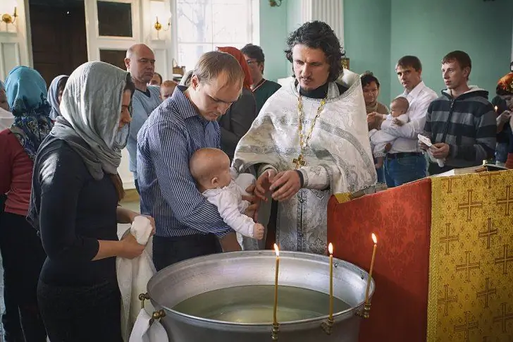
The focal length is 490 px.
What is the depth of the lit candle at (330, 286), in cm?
95.9
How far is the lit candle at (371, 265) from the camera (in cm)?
106.3
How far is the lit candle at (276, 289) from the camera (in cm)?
92.5
